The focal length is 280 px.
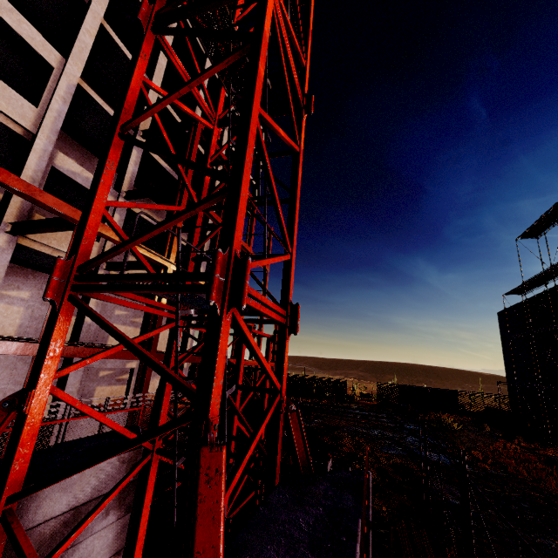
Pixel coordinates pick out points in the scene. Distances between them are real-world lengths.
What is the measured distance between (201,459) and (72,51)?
17447 mm

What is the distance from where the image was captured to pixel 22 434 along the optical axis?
3.14 m

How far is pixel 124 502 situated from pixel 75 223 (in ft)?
25.8

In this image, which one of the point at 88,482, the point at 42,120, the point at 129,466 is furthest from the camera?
the point at 42,120

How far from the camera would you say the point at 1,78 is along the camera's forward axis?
42.6ft

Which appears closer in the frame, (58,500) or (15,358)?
(58,500)

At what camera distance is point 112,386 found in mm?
18797

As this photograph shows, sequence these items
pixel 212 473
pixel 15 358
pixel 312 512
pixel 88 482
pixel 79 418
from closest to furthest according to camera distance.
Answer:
pixel 212 473, pixel 312 512, pixel 88 482, pixel 79 418, pixel 15 358

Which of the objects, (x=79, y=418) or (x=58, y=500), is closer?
(x=58, y=500)

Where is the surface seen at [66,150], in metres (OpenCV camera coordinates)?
(-12.21, -7.40, 16.05)

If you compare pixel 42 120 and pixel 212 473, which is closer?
pixel 212 473

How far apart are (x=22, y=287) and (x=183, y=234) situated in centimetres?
1354

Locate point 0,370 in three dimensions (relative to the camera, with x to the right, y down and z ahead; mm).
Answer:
(-13073, 4317, 13094)

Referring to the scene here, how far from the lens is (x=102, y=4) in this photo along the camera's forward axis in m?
13.7

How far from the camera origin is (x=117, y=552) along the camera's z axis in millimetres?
4605

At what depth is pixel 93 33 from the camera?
13242 mm

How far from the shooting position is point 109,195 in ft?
46.4

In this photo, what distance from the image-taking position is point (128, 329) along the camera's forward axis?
20.0 meters

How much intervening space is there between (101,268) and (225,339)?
1342 centimetres

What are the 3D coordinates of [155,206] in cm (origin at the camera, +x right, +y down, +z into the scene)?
(-230, -135, 519)

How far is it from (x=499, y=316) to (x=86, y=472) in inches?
1578

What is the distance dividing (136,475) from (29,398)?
9.16 ft

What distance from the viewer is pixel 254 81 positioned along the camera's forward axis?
372 centimetres
